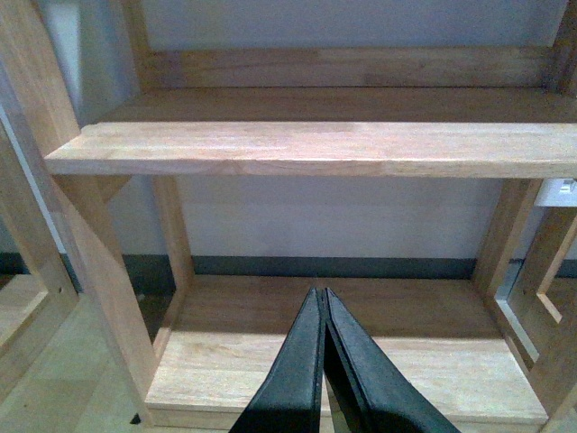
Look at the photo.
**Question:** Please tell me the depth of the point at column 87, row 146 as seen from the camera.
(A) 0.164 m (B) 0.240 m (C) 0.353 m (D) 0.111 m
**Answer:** C

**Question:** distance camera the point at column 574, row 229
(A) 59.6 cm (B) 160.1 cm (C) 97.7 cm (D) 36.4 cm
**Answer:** A

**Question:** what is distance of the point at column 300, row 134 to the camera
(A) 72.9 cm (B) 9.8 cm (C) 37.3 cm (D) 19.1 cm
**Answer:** C

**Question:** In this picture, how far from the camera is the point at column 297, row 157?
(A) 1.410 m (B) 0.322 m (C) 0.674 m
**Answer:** B

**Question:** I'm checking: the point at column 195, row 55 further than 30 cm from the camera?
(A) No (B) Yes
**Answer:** B

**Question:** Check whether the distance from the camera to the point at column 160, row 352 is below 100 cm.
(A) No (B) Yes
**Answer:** B

